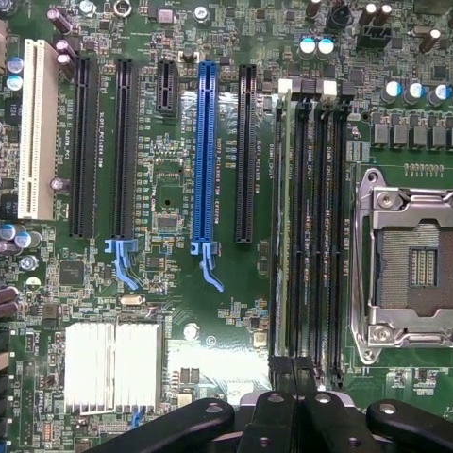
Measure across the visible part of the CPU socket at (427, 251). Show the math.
Physical size ≈ 8.3 cm
Endpoints: (427, 189), (427, 346)
Size in pixels = 346 - 189 = 157 px
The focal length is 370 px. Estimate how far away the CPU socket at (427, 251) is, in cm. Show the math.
Depth = focal length * physical size / size in pixels = 370 * 8.3 / 157 = 19.6 cm
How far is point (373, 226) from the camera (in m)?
0.19
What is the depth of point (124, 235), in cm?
18.7
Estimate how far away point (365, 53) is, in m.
0.20
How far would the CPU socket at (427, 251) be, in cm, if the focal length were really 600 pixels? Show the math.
Depth = focal length * physical size / size in pixels = 600 * 8.3 / 157 = 31.7 cm
